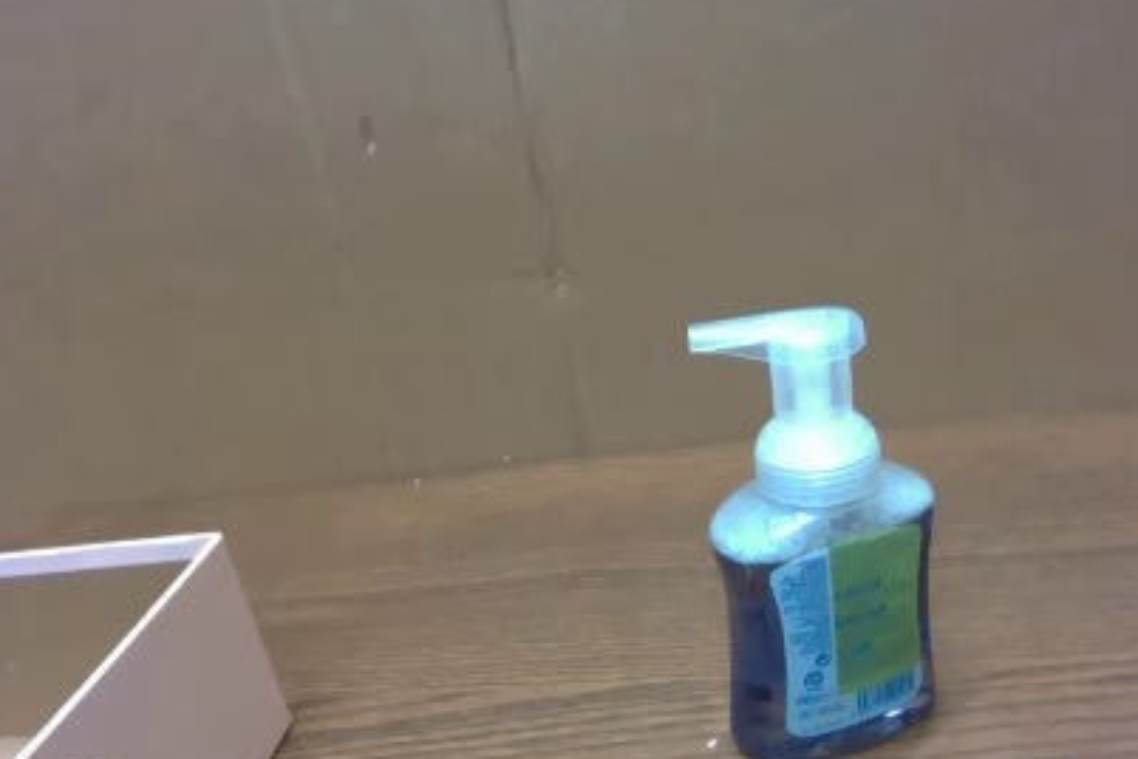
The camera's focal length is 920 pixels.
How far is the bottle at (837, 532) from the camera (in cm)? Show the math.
Actual size ≈ 7.7 cm
Opposite edges: (714, 546), (934, 522)
Apparent size = √((934 - 714)² + (546 - 522)²) = 221 px
Depth = focal length · actual size / apparent size = 920 · 7.7 / 221 = 32.1 cm
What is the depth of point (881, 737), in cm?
35.2
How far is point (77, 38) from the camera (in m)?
0.569
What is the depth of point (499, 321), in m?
0.614
